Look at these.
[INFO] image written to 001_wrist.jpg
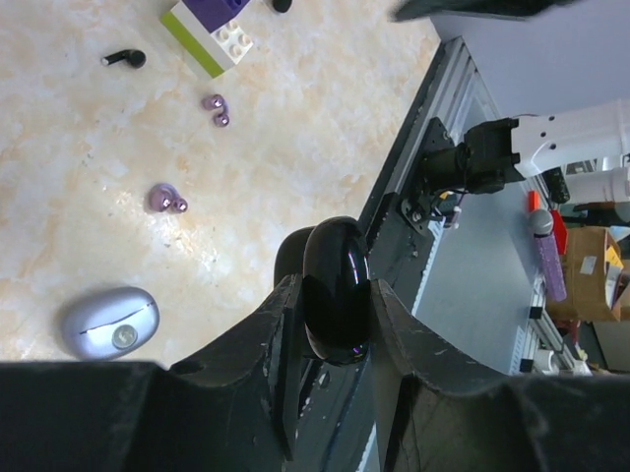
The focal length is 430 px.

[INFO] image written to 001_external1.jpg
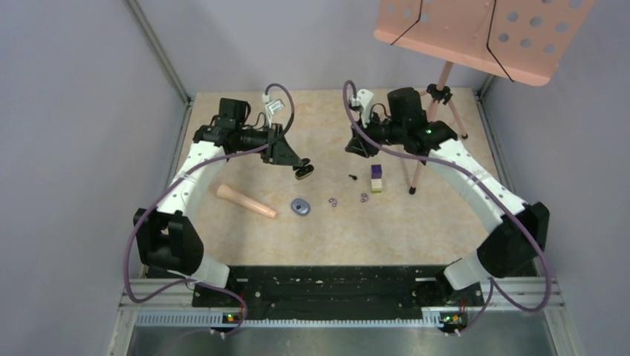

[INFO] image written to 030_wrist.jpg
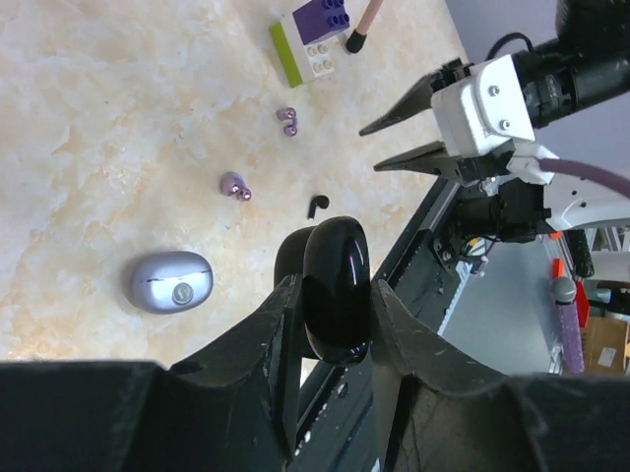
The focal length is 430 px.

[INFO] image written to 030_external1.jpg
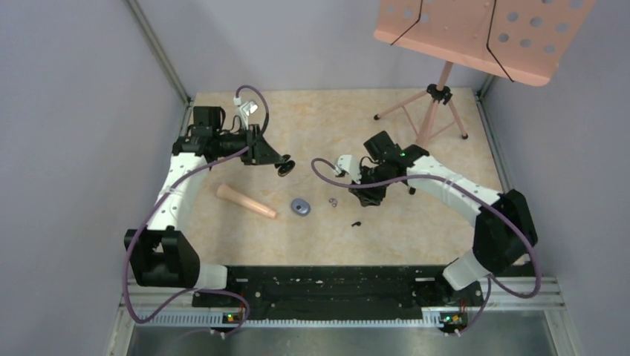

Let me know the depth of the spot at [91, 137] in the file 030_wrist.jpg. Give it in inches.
~12.7 in

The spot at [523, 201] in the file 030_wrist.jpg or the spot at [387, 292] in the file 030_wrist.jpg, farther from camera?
The spot at [523, 201] in the file 030_wrist.jpg

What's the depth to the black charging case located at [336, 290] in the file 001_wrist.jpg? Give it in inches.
~5.4 in

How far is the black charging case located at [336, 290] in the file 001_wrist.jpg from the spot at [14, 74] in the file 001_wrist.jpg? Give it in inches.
~11.4 in

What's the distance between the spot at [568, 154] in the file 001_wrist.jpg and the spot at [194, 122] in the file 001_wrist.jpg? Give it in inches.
~16.3 in

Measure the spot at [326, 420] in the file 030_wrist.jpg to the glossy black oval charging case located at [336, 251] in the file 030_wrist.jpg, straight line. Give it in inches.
~14.7 in

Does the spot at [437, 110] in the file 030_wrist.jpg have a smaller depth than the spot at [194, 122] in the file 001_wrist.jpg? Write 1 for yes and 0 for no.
1

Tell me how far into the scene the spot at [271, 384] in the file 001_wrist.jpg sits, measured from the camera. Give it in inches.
~3.1 in

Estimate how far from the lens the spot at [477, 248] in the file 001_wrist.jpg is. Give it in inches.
~29.5 in

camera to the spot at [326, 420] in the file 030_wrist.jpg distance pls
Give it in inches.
~18.1 in

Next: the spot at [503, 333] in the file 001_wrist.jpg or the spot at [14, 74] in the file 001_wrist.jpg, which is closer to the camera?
The spot at [14, 74] in the file 001_wrist.jpg

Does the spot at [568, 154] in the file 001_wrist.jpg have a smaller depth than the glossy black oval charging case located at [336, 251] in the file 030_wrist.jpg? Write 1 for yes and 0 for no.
0

